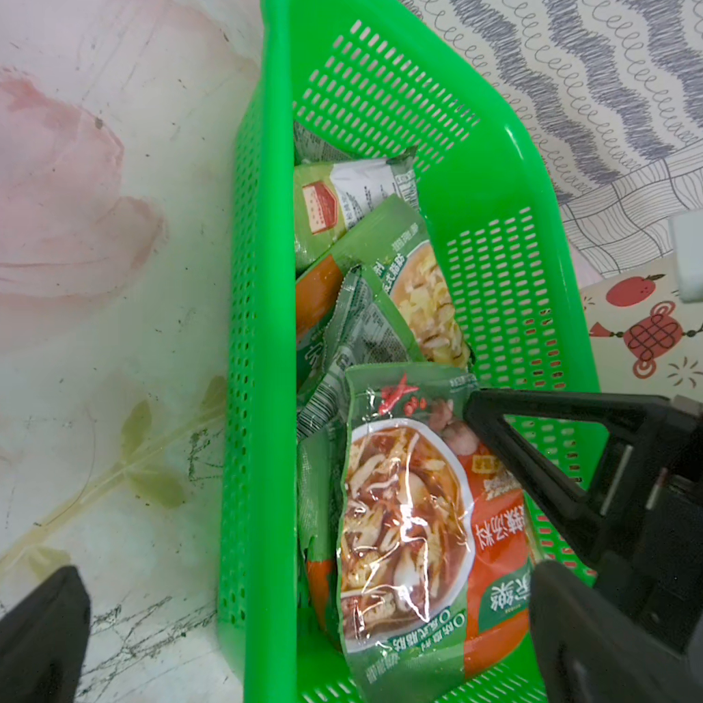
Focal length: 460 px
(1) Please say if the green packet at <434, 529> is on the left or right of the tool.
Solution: right
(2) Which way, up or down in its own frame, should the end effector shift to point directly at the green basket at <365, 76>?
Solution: up
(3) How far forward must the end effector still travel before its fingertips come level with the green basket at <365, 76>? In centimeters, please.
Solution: about 27.4cm
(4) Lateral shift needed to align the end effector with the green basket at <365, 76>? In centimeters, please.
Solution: 3.7cm to the right
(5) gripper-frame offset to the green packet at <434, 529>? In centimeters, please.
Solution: 5.5cm to the right, then 7.8cm down, then 8.2cm forward
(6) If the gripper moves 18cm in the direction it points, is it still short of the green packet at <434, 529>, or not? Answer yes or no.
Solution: no
